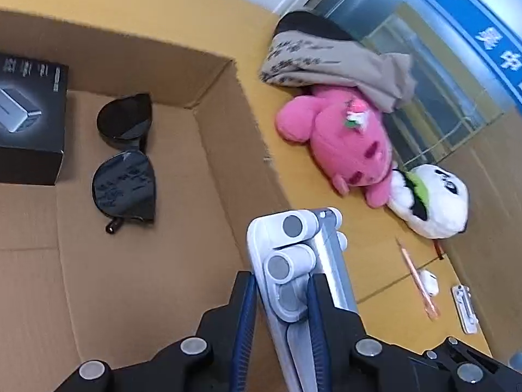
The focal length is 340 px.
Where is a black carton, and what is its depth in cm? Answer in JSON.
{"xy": [5, 119], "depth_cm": 17.1}
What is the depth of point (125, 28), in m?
0.397
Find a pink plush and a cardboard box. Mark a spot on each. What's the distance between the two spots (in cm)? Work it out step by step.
Pink plush: pixel (341, 124), depth ≈ 46.9 cm
Cardboard box: pixel (2, 284), depth ≈ 15.6 cm
Gap in the image plane ≈ 31.2 cm
Depth gap = 46.9 - 15.6 = 31.3 cm
Distance = sqrt(gap in the image plane^2 + depth gap^2) = sqrt(31.2^2 + 31.3^2) = 44.2 cm
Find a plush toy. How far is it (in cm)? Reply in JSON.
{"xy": [429, 198], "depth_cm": 57.5}
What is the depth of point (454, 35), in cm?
67.4
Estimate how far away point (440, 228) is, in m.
0.572
